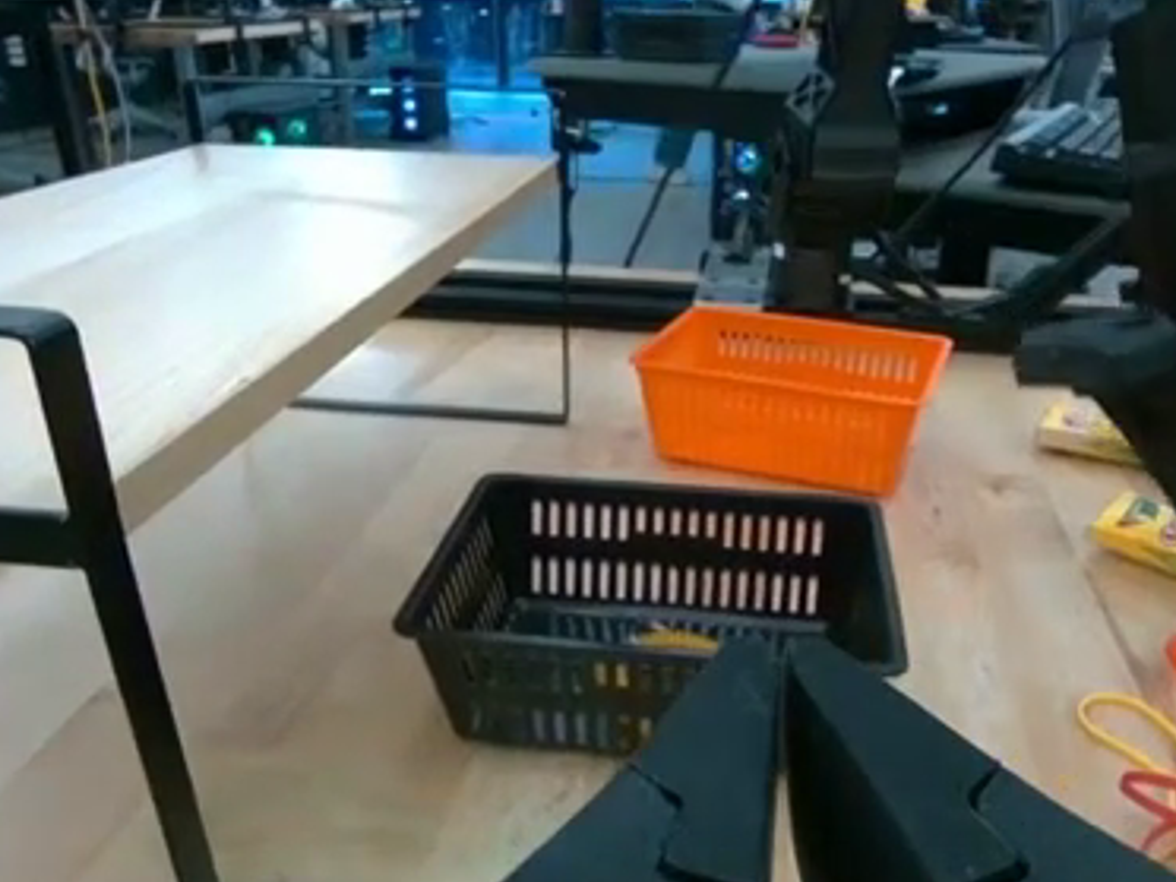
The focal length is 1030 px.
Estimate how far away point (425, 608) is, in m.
0.333
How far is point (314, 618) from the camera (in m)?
0.417
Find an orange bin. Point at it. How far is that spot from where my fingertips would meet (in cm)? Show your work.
Where the fingertips would meet: at (770, 673), depth ≈ 11.0 cm
Orange bin: at (788, 393), depth ≈ 51.8 cm
Ahead = object depth - fingertip depth = 51.8 - 11.0 = 40.8 cm
Right of the fingertips ≈ 4.7 cm
Down from the fingertips ≈ -7.0 cm
Total distance = sqrt(ahead^2 + right^2 + down^2) = sqrt(40.8^2 + 4.7^2 + (-7.0)^2) = 41.7 cm
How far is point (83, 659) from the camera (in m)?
0.385
